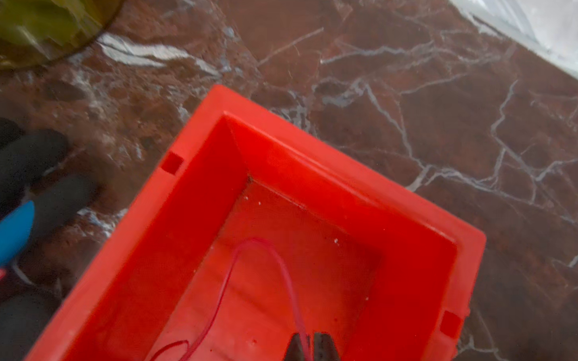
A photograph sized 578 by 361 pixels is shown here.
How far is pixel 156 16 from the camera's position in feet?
0.698

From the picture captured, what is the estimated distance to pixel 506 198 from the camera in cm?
17.9

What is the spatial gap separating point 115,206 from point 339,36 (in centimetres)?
19.4

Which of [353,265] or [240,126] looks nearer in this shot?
[240,126]

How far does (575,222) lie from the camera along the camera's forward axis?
0.175 m

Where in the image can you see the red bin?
(410,239)

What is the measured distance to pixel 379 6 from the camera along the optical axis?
0.220 metres

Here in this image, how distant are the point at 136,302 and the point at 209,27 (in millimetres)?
182

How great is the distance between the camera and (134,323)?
0.120 meters

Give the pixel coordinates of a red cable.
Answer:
[290,284]

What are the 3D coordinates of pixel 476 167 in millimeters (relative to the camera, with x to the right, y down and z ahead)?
(137, -9, 185)

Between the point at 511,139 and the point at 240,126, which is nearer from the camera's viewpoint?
the point at 240,126

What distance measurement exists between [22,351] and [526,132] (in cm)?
34.2

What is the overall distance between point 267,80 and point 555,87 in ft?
0.756

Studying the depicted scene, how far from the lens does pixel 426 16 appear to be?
0.715 ft

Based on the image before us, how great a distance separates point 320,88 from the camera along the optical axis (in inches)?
7.86

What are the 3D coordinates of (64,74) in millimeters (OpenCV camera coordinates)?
(-153, -67, 199)

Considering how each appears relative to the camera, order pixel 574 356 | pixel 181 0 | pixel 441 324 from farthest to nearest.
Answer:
pixel 181 0
pixel 574 356
pixel 441 324

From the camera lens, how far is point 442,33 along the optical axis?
21.4 centimetres
